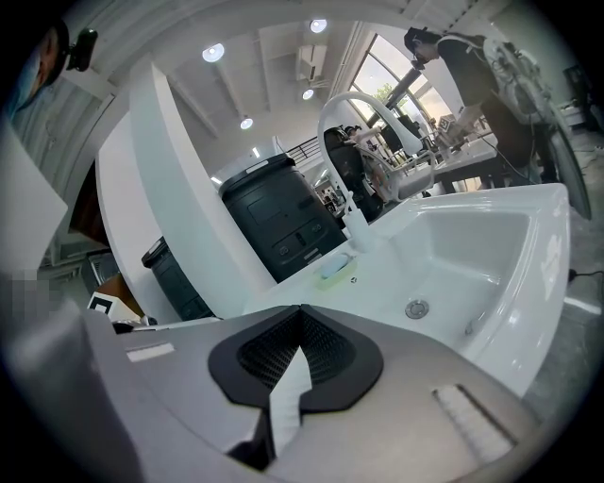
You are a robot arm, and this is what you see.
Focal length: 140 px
For this image, is the surface at (341, 147) less than 0.6 metres away from the camera? -> No
Need depth of the surface at (420, 136) from the camera. [metres] Number only. -> 1.59
Depth reading at the surface at (238, 138) (metres)? Number only. -> 4.30
